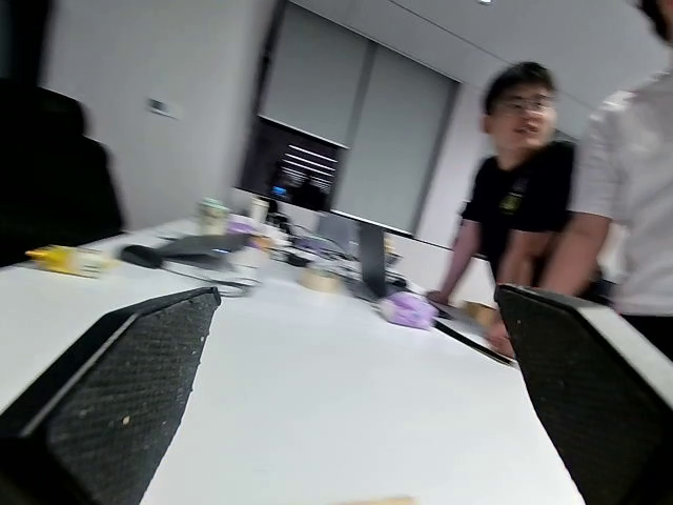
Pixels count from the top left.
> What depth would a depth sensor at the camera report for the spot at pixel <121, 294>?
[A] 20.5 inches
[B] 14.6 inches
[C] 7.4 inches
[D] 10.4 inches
A
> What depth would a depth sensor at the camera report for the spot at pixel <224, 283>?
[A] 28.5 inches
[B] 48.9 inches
A
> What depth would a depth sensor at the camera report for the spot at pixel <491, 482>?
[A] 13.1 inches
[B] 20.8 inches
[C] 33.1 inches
A
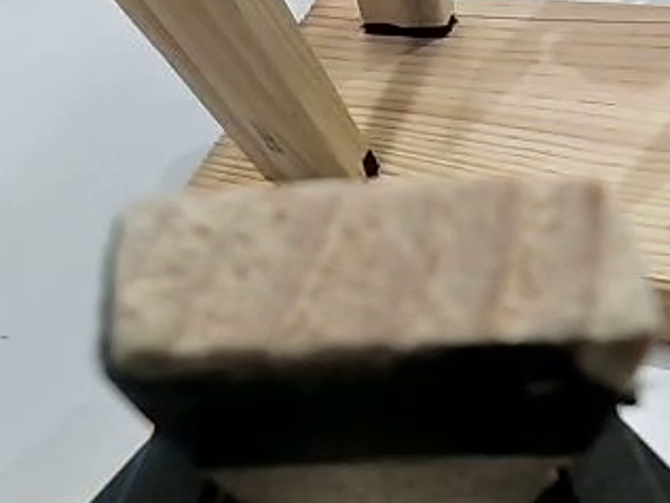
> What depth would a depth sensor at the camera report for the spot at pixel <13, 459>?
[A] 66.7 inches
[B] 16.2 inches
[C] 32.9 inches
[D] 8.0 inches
D
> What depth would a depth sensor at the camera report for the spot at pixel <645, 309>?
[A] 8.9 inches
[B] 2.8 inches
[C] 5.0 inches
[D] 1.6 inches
D
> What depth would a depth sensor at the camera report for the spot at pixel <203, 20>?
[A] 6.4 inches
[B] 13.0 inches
A
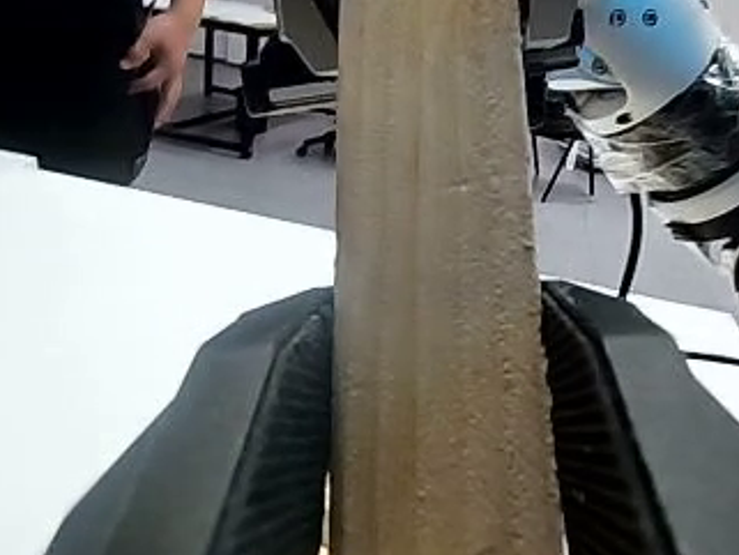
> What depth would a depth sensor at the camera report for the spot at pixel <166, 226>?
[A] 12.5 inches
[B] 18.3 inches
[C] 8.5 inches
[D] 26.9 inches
D
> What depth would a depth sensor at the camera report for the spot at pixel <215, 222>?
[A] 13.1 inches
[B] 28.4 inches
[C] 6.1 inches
B
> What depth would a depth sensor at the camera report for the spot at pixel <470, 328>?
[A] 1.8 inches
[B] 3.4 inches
B
